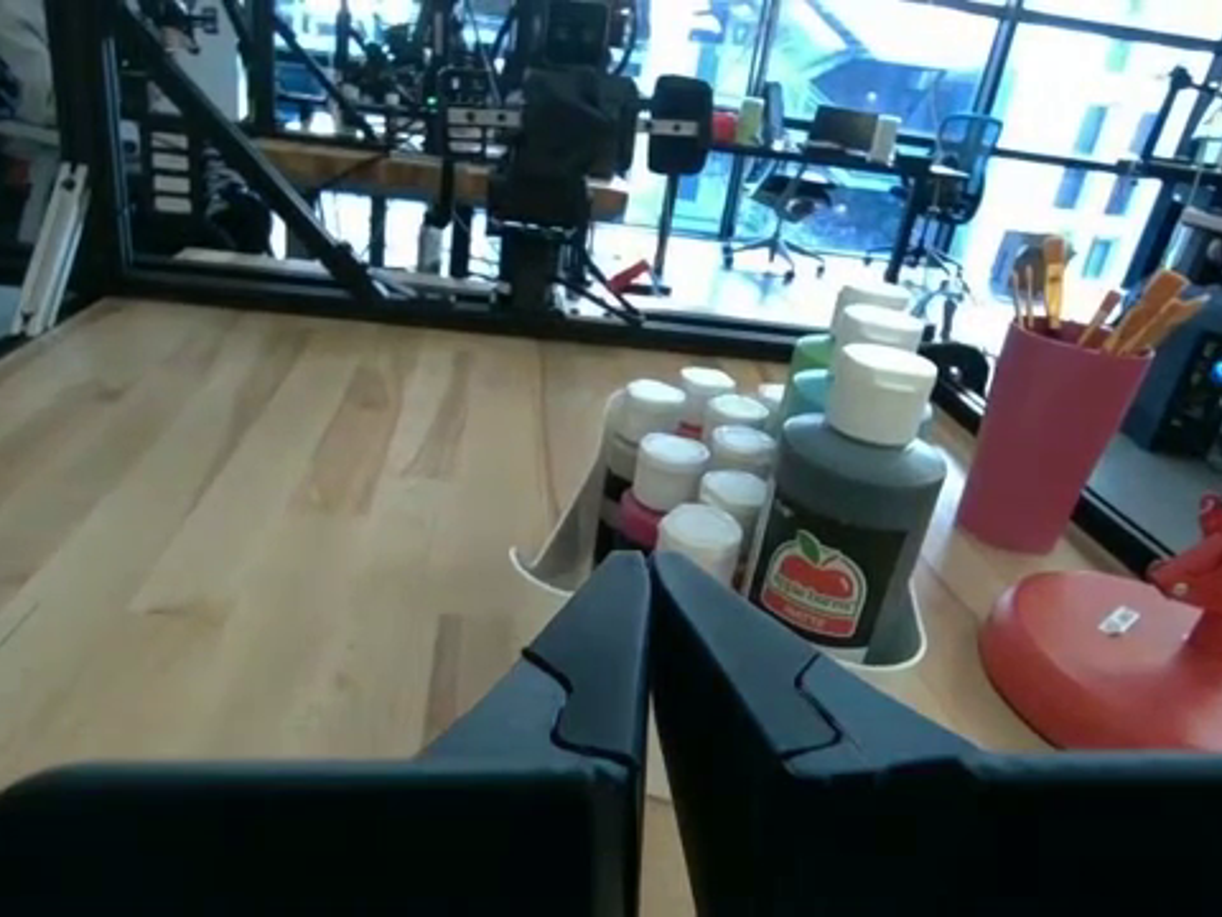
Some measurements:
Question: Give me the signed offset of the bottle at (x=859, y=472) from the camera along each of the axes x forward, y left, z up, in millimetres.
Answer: 235, -77, -6

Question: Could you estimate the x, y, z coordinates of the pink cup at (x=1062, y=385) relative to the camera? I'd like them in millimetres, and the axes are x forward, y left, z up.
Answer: 454, -263, 35

